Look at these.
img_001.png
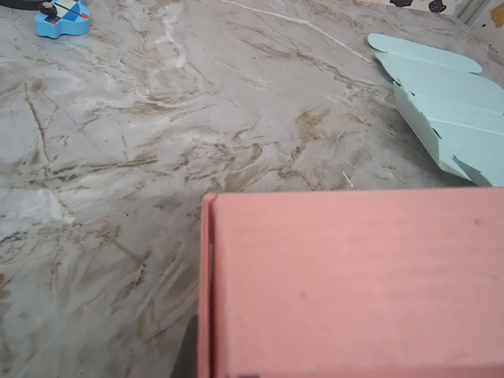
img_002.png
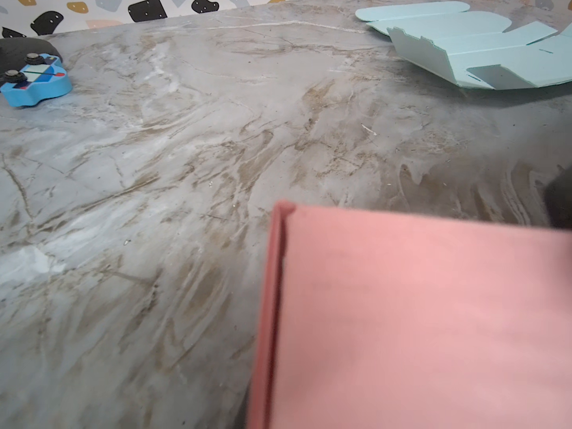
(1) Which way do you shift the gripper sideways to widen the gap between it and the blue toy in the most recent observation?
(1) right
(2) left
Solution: (1) right
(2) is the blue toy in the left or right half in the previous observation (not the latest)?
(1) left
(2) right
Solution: (1) left
